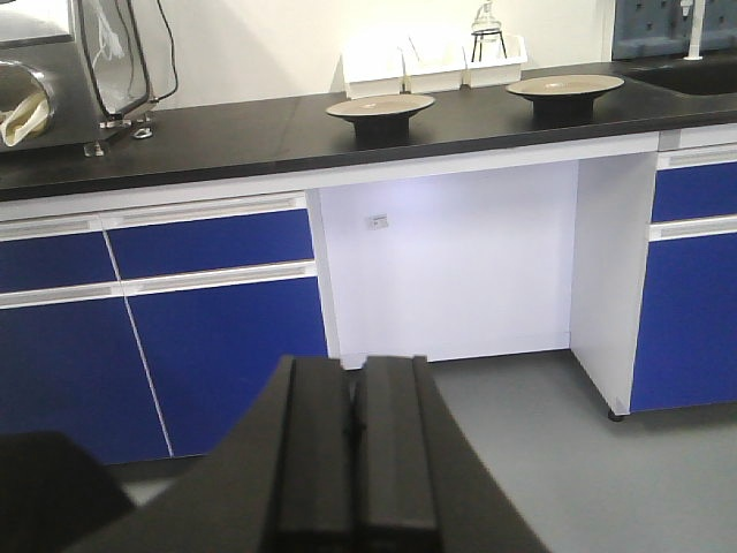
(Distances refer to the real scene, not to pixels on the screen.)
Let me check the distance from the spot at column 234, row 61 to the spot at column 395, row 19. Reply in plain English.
Estimated: 1.6ft.
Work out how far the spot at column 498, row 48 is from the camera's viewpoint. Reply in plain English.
The camera is 5.1ft from the spot at column 498, row 48.
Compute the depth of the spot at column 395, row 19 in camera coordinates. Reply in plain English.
Roughly 5.4ft.
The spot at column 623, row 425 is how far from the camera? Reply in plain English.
4.6ft.
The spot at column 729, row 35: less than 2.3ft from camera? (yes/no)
no
